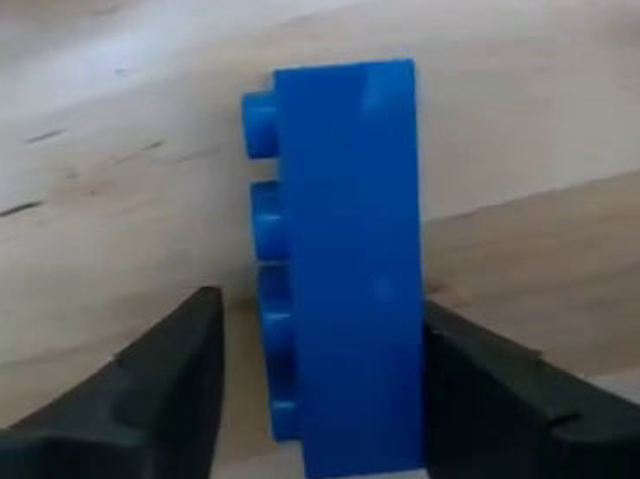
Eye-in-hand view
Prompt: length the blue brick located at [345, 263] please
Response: 0.064 metres.

